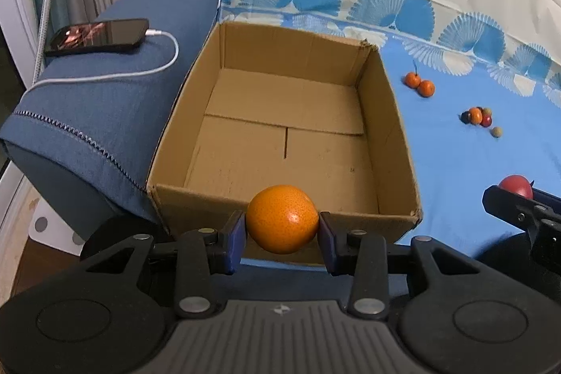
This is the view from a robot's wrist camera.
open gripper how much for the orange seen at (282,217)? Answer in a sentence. It measures about 3.3 centimetres.
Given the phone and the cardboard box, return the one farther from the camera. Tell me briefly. The cardboard box, I'd say.
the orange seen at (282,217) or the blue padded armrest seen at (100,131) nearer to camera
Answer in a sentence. That's the orange.
